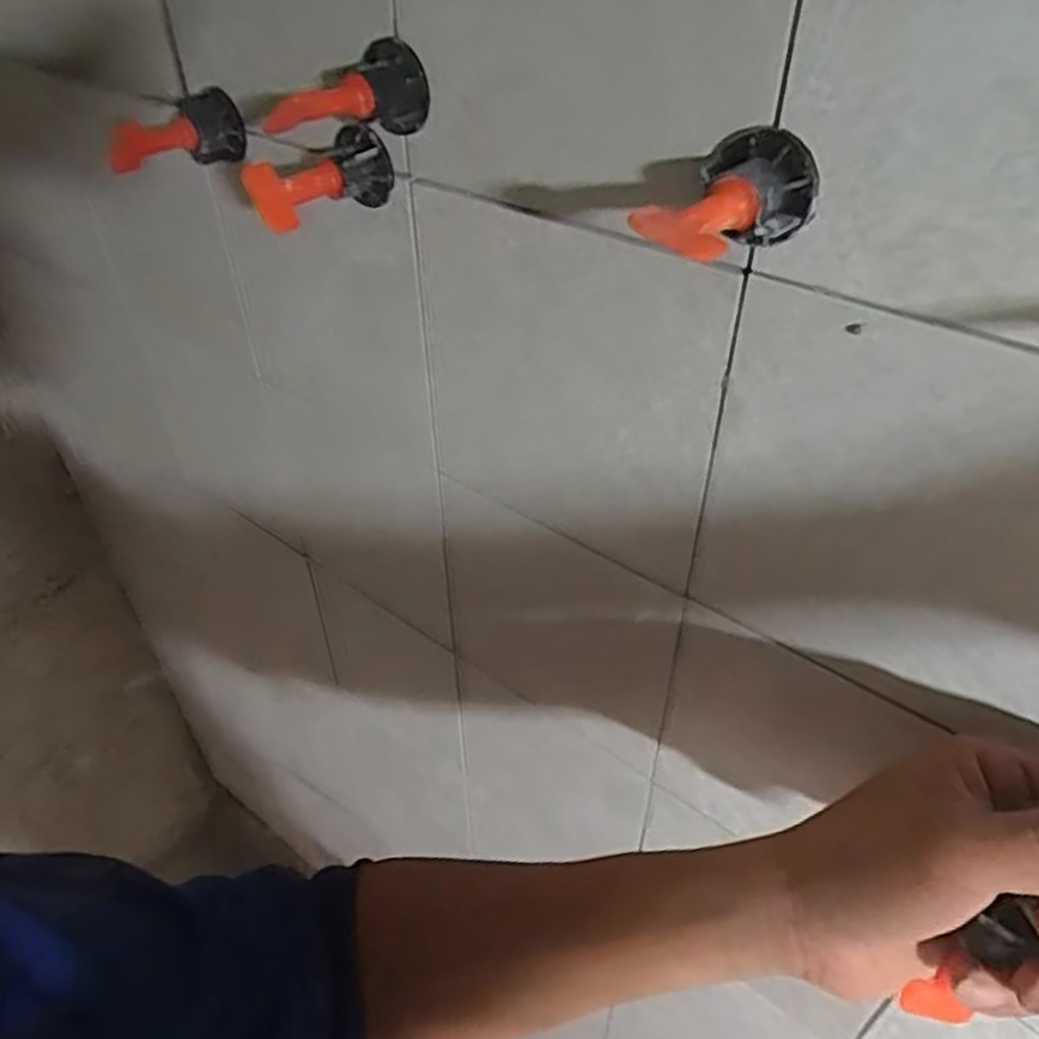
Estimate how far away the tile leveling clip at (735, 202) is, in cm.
21.4
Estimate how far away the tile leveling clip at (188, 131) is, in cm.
36.7
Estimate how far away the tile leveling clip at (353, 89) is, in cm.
28.1
